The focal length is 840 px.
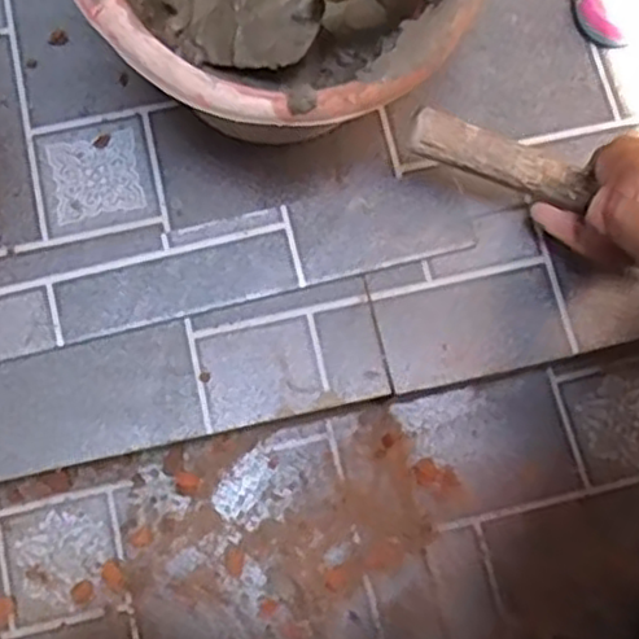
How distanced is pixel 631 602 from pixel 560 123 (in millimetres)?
422

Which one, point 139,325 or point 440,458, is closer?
point 139,325

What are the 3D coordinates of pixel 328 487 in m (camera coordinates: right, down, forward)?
(0.007, 0.145, 0.742)

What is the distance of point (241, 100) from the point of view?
51.5cm

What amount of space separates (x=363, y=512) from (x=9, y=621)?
0.311 meters

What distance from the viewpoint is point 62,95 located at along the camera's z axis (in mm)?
715

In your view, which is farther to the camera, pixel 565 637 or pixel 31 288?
pixel 565 637

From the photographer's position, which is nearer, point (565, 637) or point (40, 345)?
point (40, 345)

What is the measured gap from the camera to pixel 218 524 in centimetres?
73.3

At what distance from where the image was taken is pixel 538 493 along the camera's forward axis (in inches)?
29.66

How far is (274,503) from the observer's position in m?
0.738

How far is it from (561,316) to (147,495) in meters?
0.381

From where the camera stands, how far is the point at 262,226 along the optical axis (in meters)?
0.688

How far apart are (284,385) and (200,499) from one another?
0.459ft

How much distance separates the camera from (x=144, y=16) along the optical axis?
0.633 meters

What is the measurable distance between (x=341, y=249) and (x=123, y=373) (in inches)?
7.98

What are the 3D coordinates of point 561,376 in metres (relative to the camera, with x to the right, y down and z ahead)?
(0.214, 0.049, 0.765)

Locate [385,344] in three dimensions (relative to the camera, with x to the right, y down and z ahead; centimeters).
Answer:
(5.3, 1.9, 68.9)

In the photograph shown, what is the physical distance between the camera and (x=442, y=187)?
70.5cm

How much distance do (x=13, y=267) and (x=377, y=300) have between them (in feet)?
0.981

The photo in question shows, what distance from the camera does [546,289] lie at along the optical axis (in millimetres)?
705
